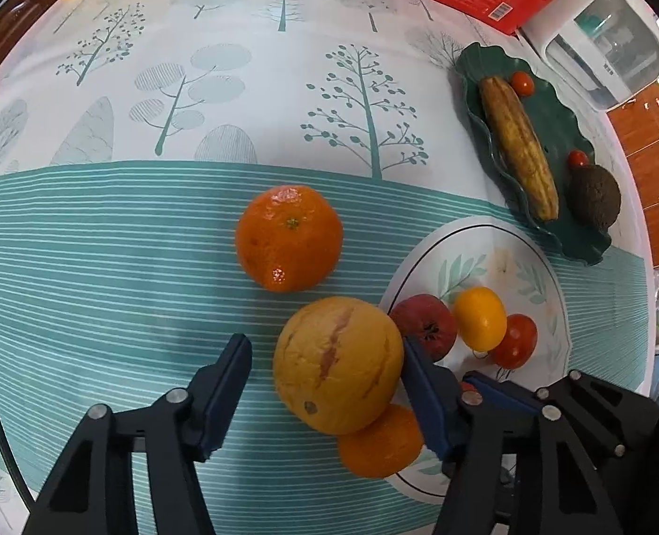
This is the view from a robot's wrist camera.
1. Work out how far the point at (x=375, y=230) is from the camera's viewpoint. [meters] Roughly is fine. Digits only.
0.15
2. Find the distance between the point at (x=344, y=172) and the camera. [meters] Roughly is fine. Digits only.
0.16
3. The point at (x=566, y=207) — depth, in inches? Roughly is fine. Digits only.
8
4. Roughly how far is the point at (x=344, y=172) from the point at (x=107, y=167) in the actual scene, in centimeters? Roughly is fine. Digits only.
14
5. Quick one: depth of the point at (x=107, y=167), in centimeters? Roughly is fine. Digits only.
12
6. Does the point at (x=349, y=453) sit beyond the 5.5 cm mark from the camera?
Yes
